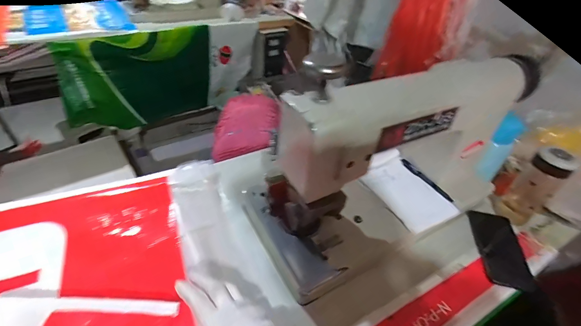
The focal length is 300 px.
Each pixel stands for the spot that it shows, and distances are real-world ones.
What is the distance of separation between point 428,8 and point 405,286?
0.95 meters

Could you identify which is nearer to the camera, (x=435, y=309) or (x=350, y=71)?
(x=435, y=309)

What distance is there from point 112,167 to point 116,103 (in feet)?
1.17

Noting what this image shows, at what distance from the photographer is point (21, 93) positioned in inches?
78.50

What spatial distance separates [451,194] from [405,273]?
1.025 ft

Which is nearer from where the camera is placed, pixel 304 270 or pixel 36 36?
pixel 304 270

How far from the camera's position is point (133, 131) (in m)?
1.68

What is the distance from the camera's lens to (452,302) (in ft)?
1.62

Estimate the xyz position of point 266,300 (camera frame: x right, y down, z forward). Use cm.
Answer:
(-3.8, 22.1, 47.8)

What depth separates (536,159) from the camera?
56.2cm

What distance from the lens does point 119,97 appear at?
147.6 cm

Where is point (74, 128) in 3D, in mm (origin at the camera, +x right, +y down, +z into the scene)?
(-1104, -177, 1526)

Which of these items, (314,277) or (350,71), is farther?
(350,71)

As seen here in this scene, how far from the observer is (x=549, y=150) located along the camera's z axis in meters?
0.56

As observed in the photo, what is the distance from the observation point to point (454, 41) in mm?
1049

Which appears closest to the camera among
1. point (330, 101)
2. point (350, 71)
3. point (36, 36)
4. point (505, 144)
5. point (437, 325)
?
point (330, 101)

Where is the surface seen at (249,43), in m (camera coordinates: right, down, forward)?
(-0.228, -0.676, 1.683)

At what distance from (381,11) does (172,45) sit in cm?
96.1

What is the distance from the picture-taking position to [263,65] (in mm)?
1762

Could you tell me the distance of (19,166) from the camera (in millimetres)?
1234

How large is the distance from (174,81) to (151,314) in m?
1.42

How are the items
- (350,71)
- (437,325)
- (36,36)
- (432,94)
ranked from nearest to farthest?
1. (437,325)
2. (432,94)
3. (36,36)
4. (350,71)

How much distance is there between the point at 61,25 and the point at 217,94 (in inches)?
29.41
